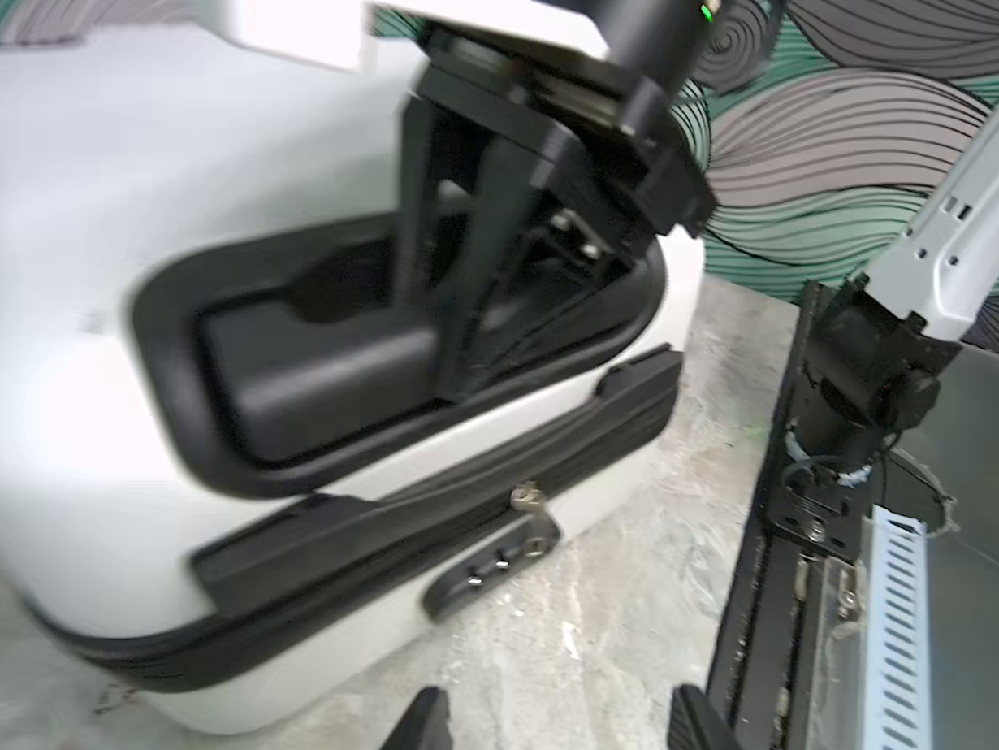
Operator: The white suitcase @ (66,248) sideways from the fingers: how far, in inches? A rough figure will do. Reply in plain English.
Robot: The horizontal offset in the image from the tool tip to the white suitcase @ (66,248) is 6 inches left.
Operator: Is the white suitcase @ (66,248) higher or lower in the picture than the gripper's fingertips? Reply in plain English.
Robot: The white suitcase @ (66,248) is higher in the picture.
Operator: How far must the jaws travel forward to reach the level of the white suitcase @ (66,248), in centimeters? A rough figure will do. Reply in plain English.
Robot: Projected onto the approach axis, the distance from the fingertips to the white suitcase @ (66,248) comes to 11 centimeters.
